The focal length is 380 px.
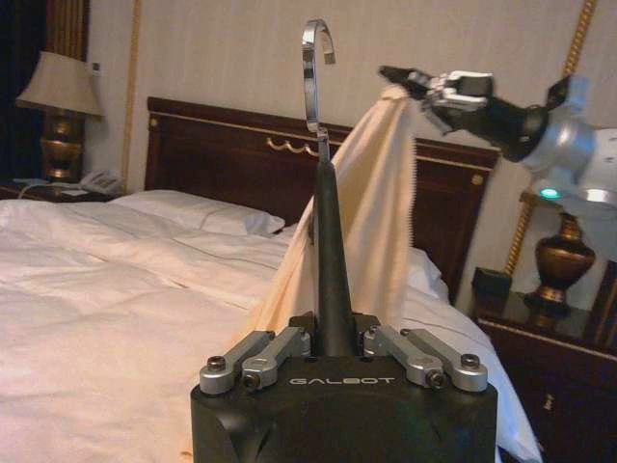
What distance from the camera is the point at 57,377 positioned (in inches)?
24.82

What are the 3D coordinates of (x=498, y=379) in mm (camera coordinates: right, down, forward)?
(439, 335, 883)

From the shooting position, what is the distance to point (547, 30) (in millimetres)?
1650

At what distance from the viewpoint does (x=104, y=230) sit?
1308 millimetres

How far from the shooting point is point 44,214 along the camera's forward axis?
138.3 cm

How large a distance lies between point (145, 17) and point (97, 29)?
1.233 feet

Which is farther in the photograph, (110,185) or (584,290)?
(110,185)

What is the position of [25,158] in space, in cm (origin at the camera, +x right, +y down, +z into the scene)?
(-225.4, -61.4, 297.7)

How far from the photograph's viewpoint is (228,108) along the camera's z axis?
2.12 m

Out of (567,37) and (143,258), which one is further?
(567,37)

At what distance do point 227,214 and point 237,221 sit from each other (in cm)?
12.2

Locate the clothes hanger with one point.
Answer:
(326, 241)

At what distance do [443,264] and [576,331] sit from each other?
24.51 inches

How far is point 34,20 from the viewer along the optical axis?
2636 mm

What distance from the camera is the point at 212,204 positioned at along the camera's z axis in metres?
2.08

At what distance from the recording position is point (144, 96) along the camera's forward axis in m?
2.36

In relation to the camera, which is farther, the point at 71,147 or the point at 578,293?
the point at 71,147

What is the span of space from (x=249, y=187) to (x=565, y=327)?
63.72 inches
